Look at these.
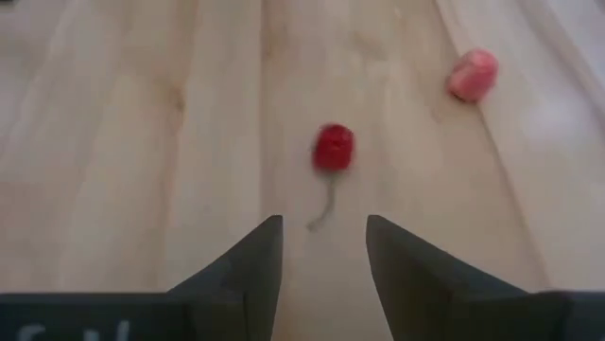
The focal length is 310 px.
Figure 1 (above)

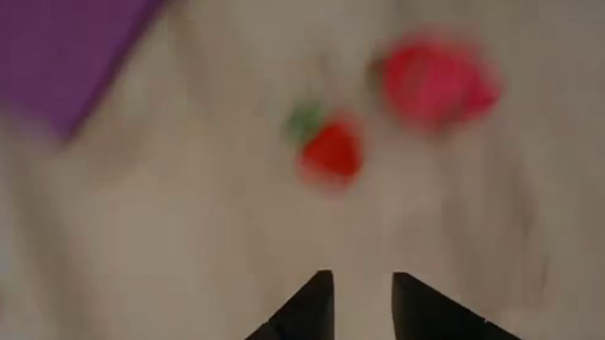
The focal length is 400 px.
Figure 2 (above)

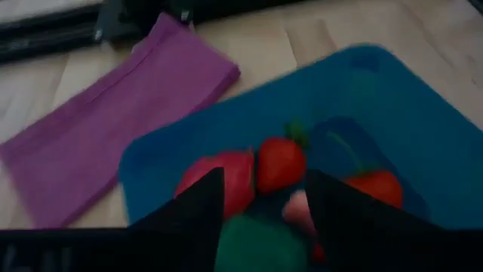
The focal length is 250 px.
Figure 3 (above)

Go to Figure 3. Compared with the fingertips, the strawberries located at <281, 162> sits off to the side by 0.6in right.
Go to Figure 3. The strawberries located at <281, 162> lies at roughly 6.3in from the camera.
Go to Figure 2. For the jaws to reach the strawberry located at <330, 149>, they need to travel 0.3in left, 0.7in up and 5.2in forward.
